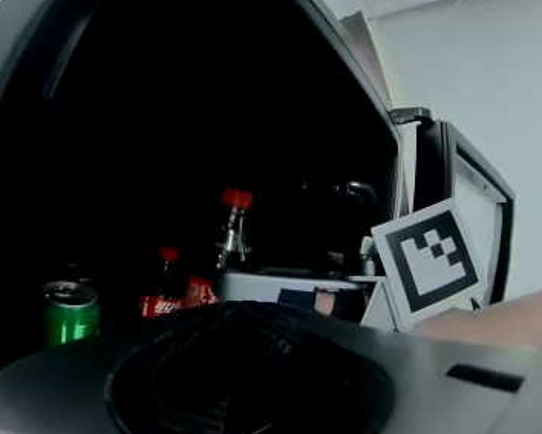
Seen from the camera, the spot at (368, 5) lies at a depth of 1.46 metres.
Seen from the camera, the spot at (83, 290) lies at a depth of 0.17 metres.
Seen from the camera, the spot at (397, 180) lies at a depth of 0.26 metres.
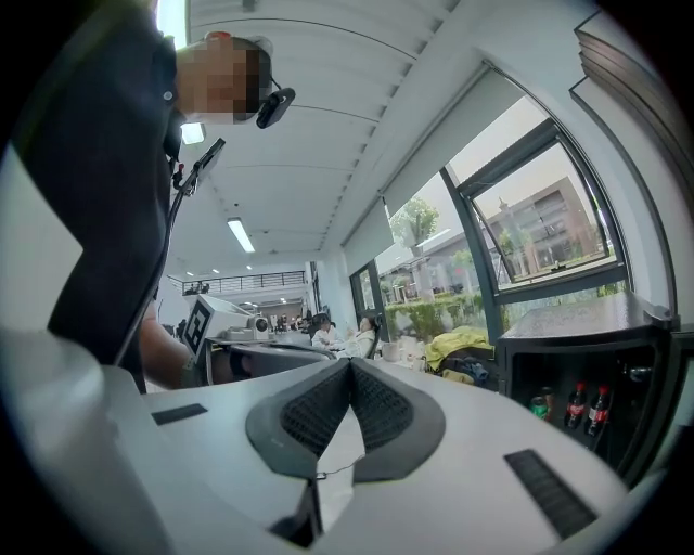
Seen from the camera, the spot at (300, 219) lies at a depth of 2.84 metres.
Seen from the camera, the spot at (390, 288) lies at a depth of 2.32 metres.
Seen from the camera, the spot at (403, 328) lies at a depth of 2.12 metres.
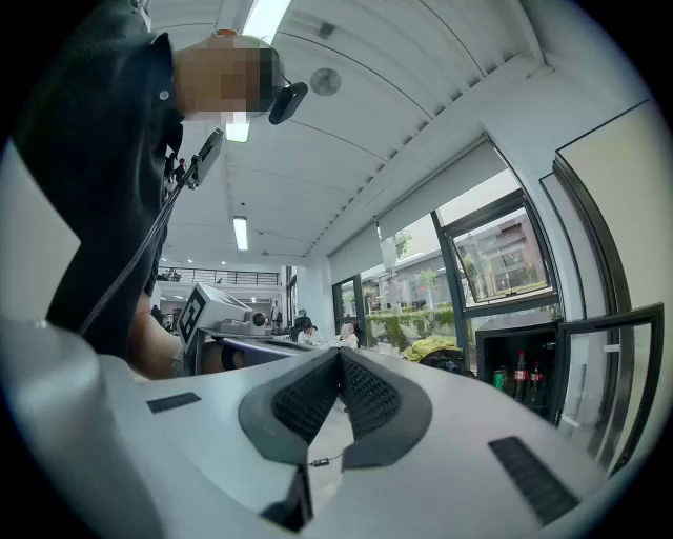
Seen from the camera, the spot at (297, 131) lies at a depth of 1.27 metres.
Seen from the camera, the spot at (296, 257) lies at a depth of 4.24 metres.
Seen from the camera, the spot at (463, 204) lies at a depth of 1.31 metres.
